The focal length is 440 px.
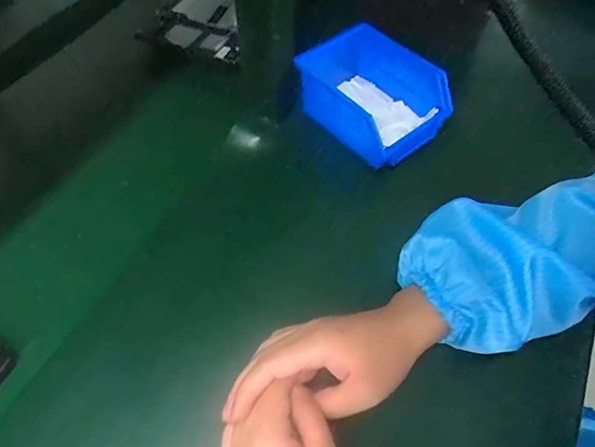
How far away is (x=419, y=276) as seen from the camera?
14.15 inches

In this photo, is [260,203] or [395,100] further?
[260,203]

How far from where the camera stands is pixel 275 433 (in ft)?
0.92

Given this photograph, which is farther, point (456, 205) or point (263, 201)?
point (263, 201)

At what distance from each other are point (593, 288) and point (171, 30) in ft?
1.81

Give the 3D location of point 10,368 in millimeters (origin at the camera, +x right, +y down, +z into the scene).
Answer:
(-230, 116, 356)

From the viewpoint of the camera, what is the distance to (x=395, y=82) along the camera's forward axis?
489 mm

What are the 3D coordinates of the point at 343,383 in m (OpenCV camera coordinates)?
(0.032, 0.110, 0.305)

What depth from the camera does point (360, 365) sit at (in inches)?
12.05

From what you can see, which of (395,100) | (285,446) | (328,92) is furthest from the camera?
(395,100)

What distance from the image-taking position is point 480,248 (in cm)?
34.9

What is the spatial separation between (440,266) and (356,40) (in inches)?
11.00

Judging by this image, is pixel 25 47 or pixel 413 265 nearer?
pixel 413 265

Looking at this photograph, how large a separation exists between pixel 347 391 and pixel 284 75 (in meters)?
0.34

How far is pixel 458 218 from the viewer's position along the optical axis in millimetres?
360

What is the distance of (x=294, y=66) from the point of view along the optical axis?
470 millimetres

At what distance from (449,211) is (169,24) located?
446 millimetres

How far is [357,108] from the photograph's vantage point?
1.407 ft

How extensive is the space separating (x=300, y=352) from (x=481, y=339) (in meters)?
0.14

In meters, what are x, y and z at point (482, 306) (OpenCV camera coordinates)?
(0.136, 0.061, 0.326)

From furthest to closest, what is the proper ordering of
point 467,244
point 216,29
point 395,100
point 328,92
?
point 216,29, point 395,100, point 328,92, point 467,244

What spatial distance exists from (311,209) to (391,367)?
0.31m

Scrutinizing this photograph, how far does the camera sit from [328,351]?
1.003ft
